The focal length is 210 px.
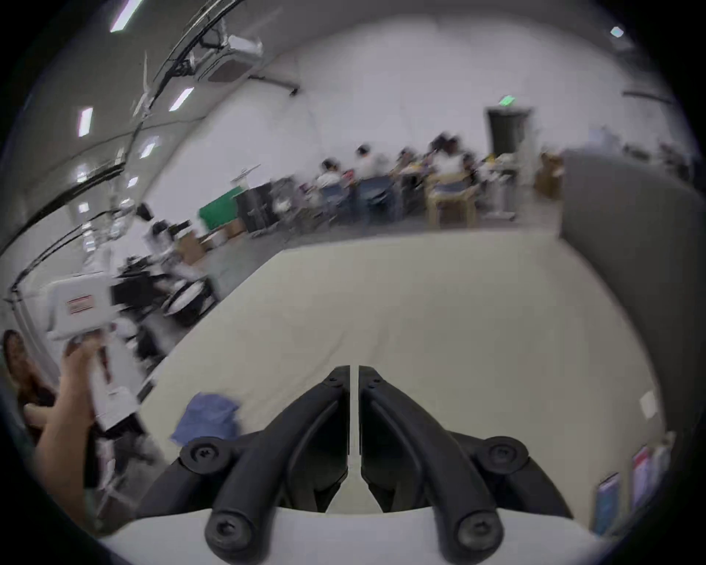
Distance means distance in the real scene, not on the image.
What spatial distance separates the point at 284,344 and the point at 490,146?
6.212m

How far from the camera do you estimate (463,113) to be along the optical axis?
362.8cm

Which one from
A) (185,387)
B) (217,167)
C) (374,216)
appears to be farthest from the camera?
(217,167)

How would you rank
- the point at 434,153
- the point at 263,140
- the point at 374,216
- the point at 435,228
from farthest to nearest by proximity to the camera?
the point at 263,140 → the point at 374,216 → the point at 435,228 → the point at 434,153

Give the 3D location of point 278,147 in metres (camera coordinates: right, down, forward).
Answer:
(-2.390, -4.380, 5.582)

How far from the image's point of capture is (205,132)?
5673 millimetres

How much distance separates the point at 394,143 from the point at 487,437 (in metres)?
6.004

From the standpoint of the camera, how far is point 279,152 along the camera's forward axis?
5.678 metres

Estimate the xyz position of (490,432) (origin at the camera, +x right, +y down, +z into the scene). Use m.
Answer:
(0.281, 0.305, 0.292)

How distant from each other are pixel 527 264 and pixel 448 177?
195.0 centimetres

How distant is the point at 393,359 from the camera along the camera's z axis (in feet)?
1.756

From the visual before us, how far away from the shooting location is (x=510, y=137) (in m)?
3.881

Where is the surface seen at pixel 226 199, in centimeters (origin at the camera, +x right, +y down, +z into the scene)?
(-500.5, -329.9, 689.0)

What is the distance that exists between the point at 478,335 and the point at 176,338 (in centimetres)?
315.8

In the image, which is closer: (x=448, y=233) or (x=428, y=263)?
(x=428, y=263)

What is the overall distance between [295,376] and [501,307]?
0.674 meters

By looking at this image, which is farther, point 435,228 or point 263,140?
point 263,140

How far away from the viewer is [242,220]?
196.09 inches

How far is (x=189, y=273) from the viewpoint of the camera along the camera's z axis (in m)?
2.088

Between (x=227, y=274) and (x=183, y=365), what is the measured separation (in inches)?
121.95

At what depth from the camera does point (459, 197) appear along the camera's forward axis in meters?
2.340

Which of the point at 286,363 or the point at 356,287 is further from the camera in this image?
the point at 356,287

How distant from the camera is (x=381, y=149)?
4883mm
